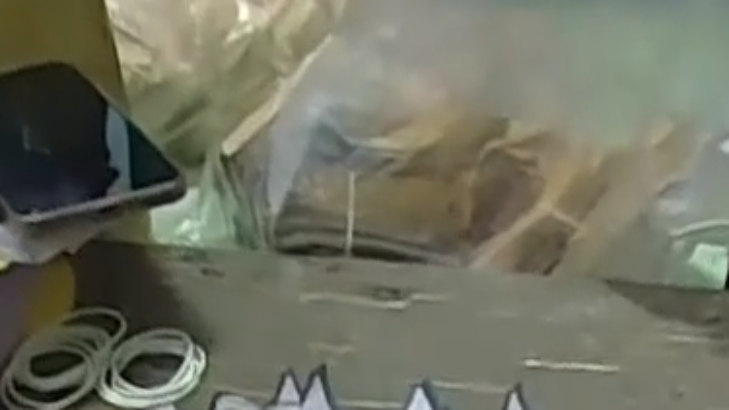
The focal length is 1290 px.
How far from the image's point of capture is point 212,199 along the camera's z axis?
0.745 meters

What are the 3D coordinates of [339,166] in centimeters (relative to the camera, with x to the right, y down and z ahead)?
(-1.3, -1.9, 64.5)

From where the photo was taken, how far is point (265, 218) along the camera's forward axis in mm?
667

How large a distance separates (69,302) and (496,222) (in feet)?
0.740

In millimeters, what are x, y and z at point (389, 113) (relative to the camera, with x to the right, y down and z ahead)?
(14, -50, 715)

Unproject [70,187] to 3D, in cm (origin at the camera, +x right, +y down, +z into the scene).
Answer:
(-16.7, -1.0, 73.6)

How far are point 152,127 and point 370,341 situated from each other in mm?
347

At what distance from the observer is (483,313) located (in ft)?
1.922

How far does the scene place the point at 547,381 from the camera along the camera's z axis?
0.534m

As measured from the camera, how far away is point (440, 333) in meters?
0.581

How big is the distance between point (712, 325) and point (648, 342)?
0.029m

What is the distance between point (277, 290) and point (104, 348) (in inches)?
3.43

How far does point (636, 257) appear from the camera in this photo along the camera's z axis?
0.604 meters

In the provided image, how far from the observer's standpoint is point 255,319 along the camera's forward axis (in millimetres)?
601

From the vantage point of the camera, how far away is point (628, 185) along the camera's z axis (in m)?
0.627

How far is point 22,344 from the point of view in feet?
1.979
